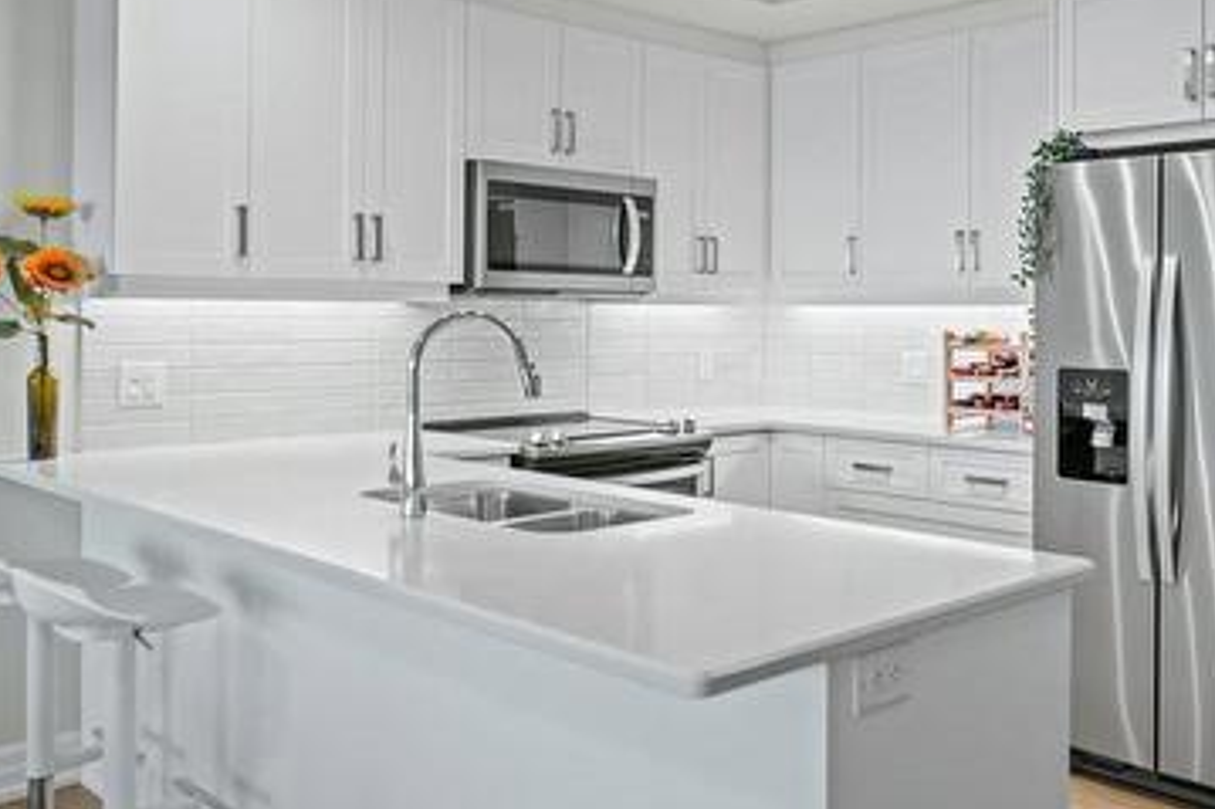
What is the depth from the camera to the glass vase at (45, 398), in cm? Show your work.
Edge pixels: (42, 334), (42, 461)
True span across the view ≈ 33.0 cm
Span in pixels = 461 − 334 = 127 px
Focal length ≈ 1240 px
Distance = focal length × true span / span in pixels = 1240 × 33.0 / 127 = 322.2 cm
